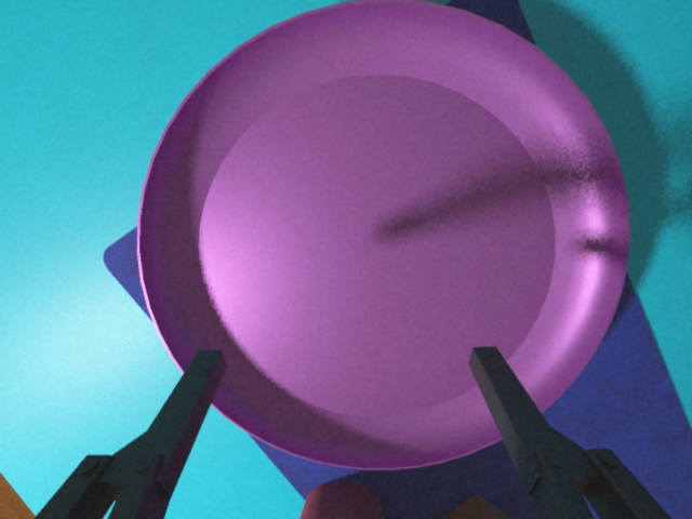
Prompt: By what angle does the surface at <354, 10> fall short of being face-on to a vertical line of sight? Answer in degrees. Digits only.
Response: 82

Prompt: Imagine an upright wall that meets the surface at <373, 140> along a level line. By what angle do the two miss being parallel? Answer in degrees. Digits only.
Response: 90

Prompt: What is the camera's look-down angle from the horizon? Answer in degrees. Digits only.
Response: 74

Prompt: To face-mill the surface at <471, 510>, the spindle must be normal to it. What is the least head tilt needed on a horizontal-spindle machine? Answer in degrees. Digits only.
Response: 0

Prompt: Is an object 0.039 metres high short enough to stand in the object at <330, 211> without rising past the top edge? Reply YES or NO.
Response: NO

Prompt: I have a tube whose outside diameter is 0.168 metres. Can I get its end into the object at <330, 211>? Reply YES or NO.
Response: YES

